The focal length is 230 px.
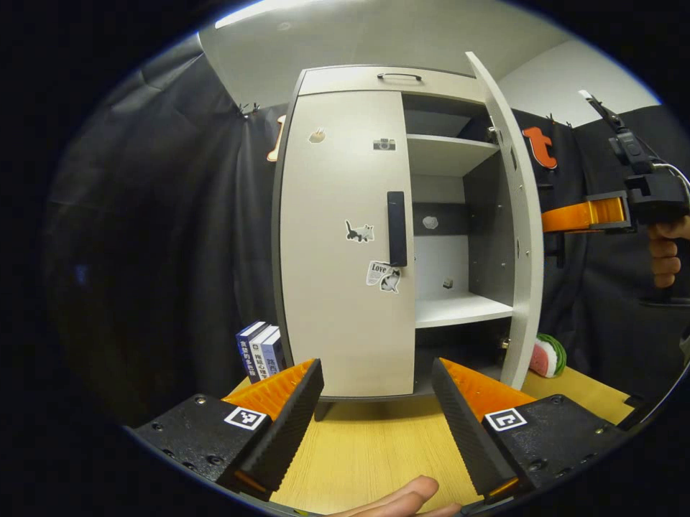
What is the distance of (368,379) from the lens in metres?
0.402

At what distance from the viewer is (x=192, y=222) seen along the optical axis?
2.083 ft

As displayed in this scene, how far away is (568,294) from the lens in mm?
580

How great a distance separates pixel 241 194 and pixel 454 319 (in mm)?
924

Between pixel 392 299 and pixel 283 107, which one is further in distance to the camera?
pixel 283 107

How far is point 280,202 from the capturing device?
1.347 ft

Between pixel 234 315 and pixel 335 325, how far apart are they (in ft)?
1.993

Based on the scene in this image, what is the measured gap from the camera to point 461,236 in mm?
664

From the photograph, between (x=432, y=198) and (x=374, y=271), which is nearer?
(x=374, y=271)

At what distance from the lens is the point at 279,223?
1.353ft

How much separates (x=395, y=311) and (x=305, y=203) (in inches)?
10.85

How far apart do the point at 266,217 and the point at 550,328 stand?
127.4 cm

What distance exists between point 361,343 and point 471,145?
0.540m

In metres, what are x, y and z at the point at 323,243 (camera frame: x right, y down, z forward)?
(-0.038, -0.029, 0.404)

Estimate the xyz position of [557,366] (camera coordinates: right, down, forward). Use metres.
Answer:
(0.593, 0.361, 0.370)

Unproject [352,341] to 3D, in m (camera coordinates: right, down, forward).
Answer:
(0.010, 0.175, 0.403)

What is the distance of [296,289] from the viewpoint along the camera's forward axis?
41.0 cm

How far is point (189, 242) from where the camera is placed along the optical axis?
2.034 ft

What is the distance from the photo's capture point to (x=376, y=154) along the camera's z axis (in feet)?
1.287

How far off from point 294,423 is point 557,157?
1132 millimetres

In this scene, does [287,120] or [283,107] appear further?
[283,107]

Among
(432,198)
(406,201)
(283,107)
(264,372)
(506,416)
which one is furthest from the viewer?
(283,107)

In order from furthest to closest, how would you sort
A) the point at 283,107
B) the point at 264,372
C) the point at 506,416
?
the point at 283,107, the point at 264,372, the point at 506,416
